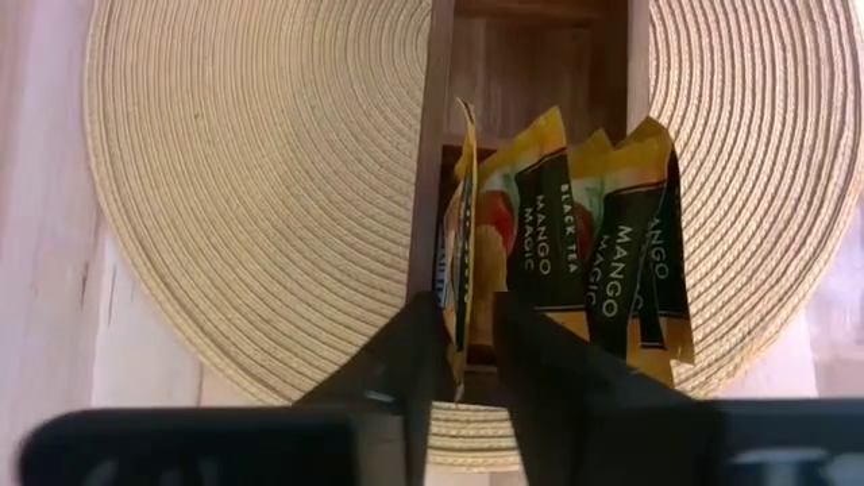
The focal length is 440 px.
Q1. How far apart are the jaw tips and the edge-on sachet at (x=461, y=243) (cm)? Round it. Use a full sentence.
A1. The distance from the fingertips to the edge-on sachet at (x=461, y=243) is 2 centimetres.

